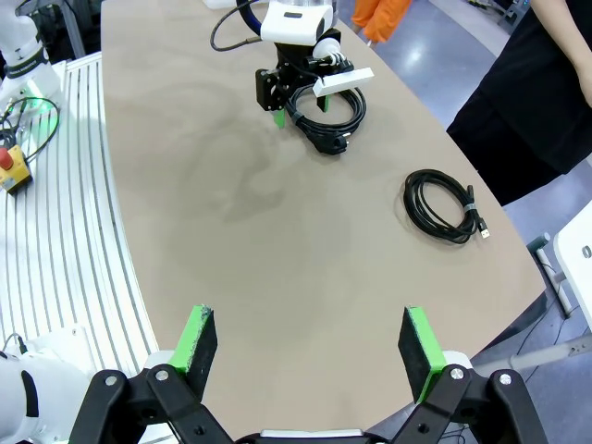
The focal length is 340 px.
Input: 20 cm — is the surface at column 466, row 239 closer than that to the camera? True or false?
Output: false
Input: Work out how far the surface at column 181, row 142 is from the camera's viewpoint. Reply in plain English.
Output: The range from the camera to the surface at column 181, row 142 is 49.8 cm.
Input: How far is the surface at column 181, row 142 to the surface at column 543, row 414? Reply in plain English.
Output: The distance of the surface at column 181, row 142 from the surface at column 543, row 414 is about 191.1 cm.
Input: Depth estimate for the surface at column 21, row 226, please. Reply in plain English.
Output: The surface at column 21, row 226 sits 53.7 cm from the camera.
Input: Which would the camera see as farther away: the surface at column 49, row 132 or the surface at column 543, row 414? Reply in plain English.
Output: Out of the surface at column 49, row 132 and the surface at column 543, row 414, the one further from the camera is the surface at column 543, row 414.
